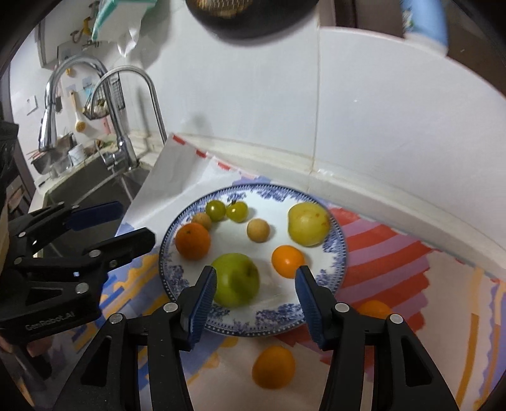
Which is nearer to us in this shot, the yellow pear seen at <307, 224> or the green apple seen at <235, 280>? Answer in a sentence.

That's the green apple.

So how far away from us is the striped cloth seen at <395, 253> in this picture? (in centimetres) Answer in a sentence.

That's 19.8 centimeters.

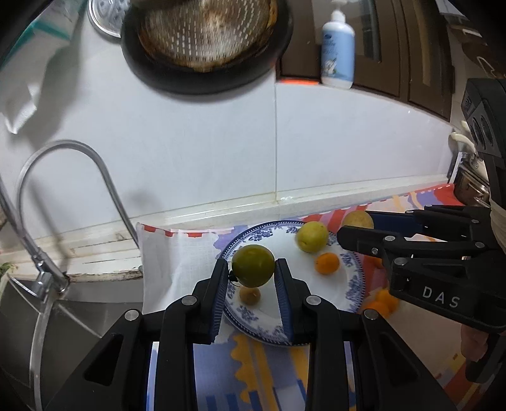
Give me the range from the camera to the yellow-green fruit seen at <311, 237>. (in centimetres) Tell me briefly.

27.5 centimeters or so.

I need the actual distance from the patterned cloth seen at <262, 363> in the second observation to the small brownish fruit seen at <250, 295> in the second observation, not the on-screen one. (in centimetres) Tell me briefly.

~8.8 centimeters

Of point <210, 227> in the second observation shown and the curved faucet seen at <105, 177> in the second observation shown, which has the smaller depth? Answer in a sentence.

That's the curved faucet seen at <105, 177> in the second observation shown.

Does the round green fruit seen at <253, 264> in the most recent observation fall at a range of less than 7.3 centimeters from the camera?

No.

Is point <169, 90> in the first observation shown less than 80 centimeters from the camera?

Yes.

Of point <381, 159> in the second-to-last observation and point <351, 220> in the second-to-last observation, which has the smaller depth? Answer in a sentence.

Point <381, 159> in the second-to-last observation is in front.

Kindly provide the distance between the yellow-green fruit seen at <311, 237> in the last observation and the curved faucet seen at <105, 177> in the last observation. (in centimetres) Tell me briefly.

Around 28.0 centimeters.

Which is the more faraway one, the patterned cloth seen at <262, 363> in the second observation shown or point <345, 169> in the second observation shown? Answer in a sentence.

Point <345, 169> in the second observation shown is farther.

